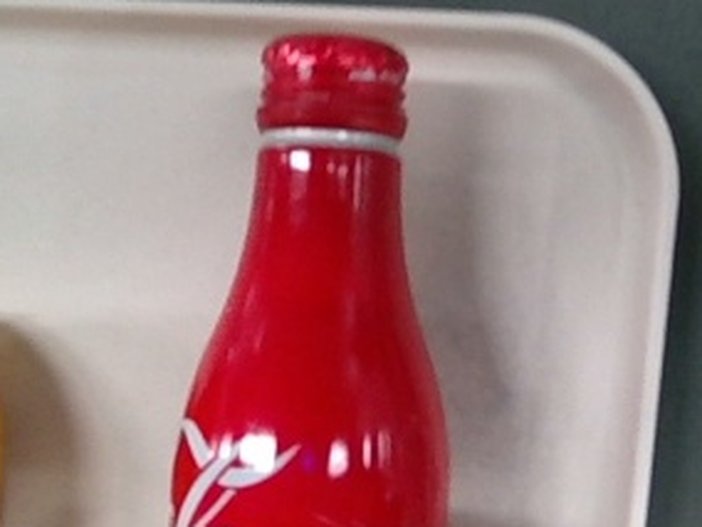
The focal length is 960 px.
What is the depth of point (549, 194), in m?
0.207
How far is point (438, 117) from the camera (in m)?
0.212
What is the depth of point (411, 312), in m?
0.167
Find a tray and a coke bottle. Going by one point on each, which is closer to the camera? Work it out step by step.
Tray: pixel (50, 127), depth ≈ 23.0 cm
Coke bottle: pixel (310, 498), depth ≈ 14.8 cm
Comparison: 14.8 < 23.0
Answer: coke bottle
